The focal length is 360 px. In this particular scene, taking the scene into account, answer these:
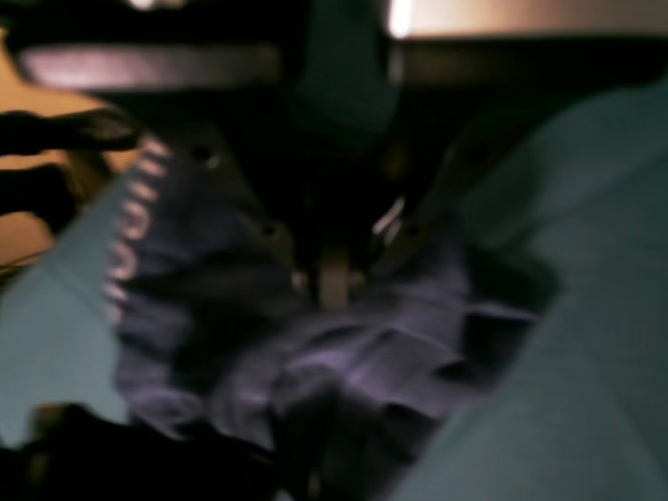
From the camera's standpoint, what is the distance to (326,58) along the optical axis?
0.691 ft

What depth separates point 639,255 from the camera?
0.664 feet

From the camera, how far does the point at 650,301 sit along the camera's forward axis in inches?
8.12

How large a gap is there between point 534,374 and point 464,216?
4.22 inches

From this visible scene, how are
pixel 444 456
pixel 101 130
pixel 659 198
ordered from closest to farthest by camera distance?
pixel 659 198
pixel 444 456
pixel 101 130

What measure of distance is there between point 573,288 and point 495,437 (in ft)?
0.36

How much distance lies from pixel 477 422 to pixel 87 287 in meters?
0.29

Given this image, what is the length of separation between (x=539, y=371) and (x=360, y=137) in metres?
0.18

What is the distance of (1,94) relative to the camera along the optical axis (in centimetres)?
119.7

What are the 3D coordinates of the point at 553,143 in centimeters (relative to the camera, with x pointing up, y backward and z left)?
(5.7, -19.8, -11.7)

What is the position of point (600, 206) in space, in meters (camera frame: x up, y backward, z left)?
(0.024, -0.201, -0.143)

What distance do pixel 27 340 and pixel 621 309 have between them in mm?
424

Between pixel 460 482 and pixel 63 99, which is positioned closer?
pixel 460 482

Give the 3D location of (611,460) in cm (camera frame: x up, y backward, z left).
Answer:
(-12.9, -23.2, -17.1)

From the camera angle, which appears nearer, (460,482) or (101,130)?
(460,482)

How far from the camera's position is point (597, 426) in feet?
0.75

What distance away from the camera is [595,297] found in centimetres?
21.2

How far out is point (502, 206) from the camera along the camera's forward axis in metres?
0.21

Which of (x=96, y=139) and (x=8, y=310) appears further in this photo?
(x=96, y=139)

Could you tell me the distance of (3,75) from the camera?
117.6cm

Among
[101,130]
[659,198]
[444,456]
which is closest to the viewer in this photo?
[659,198]

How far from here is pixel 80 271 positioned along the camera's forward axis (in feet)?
0.93

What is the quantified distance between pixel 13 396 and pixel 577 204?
0.46 metres
